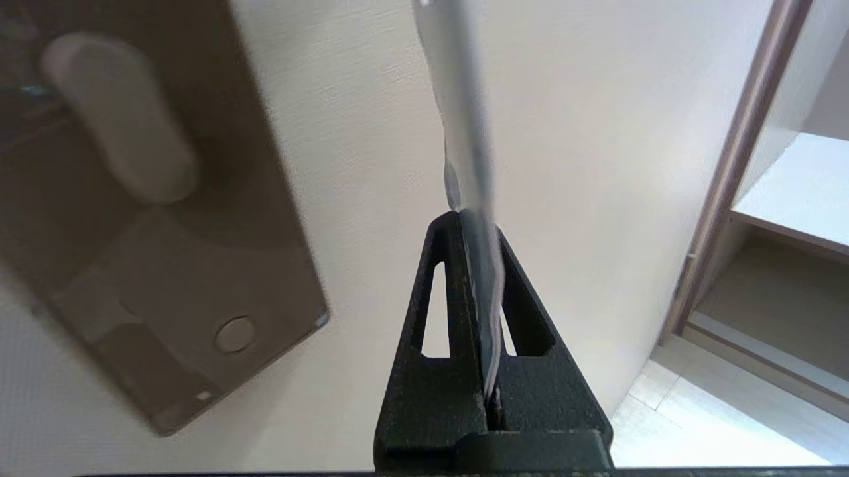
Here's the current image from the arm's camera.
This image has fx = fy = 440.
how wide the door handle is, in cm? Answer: 2.4 cm
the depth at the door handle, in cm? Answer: 12.8 cm
